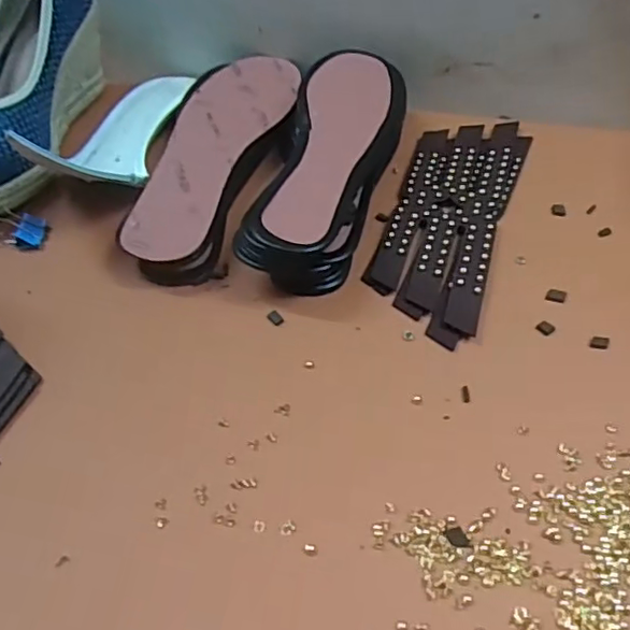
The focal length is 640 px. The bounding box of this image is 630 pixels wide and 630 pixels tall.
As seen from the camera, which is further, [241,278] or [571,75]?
[571,75]

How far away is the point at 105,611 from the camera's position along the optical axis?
0.28 metres

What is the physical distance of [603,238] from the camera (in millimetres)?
423

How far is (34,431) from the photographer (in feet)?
1.10

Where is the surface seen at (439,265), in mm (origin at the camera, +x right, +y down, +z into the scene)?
(78, -31, 400)

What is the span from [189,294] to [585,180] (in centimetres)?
29.5

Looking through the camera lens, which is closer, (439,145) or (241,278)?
(241,278)

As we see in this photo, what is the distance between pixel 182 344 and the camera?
1.216 ft

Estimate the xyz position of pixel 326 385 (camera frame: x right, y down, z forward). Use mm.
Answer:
(6, 39, 352)

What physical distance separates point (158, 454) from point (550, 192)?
323 millimetres

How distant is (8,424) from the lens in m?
0.34

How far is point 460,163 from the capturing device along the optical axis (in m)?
0.47

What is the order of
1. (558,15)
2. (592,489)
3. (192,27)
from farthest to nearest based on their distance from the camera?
(192,27) → (558,15) → (592,489)

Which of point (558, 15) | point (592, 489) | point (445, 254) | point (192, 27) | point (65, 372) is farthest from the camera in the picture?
point (192, 27)

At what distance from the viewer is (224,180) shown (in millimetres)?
431

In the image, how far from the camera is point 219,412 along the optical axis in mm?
340

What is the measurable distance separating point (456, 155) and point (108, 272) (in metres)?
0.26

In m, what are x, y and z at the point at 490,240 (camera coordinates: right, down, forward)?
(0.113, -0.048, 0.411)

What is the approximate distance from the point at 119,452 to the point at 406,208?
9.48 inches

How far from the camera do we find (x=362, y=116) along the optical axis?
43.5cm

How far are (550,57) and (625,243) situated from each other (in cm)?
16.4

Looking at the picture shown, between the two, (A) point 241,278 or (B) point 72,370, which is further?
(A) point 241,278

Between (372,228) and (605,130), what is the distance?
0.724ft
